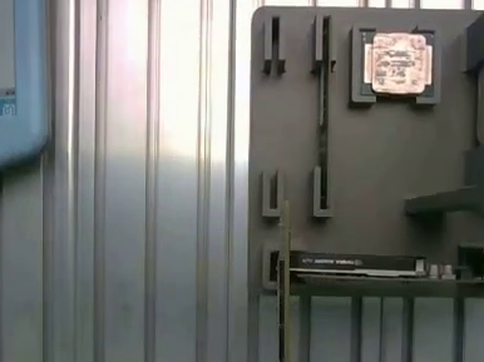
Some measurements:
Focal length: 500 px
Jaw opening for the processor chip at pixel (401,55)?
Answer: Just about 0.044 meters.
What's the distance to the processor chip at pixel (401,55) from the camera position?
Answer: Somewhere near 0.356 meters.
